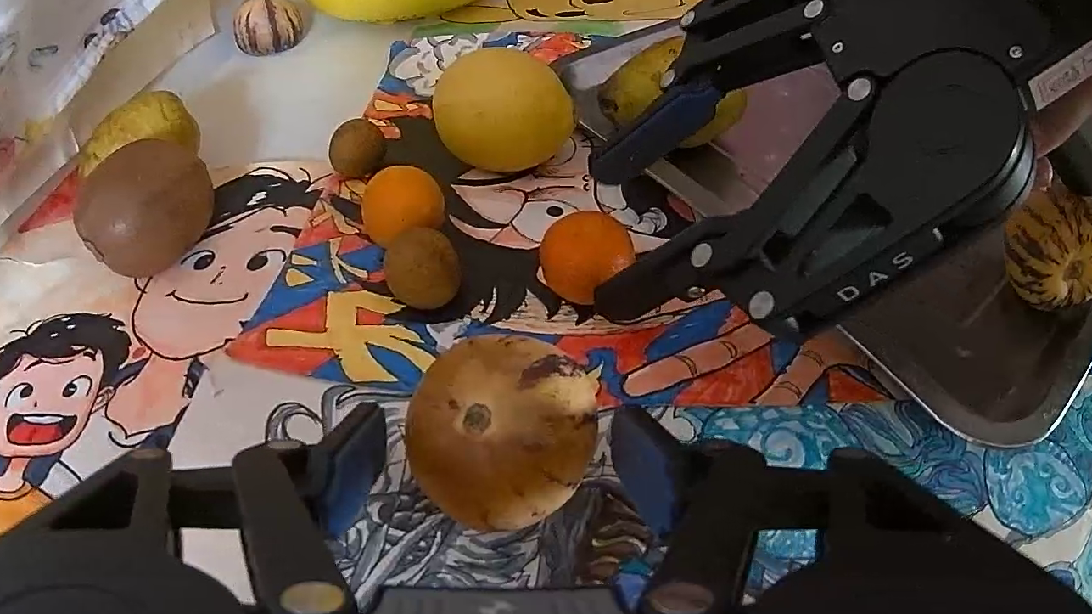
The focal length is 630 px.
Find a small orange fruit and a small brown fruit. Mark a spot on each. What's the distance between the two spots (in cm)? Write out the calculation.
Small orange fruit: pixel (584, 246), depth ≈ 21.2 cm
Small brown fruit: pixel (418, 261), depth ≈ 21.6 cm
Gap in the image plane ≈ 5.7 cm
Depth gap = 21.6 - 21.2 = 0.4 cm
Total distance = √(gap in the image plane² + depth gap²) = √(5.7² + 0.4²) = 5.7 cm
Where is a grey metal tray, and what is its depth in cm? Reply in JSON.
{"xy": [999, 369], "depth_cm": 17.6}
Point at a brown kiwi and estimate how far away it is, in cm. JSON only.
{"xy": [145, 205], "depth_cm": 23.1}
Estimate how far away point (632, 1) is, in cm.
46.4
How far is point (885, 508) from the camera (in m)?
0.08
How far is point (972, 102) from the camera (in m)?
0.11
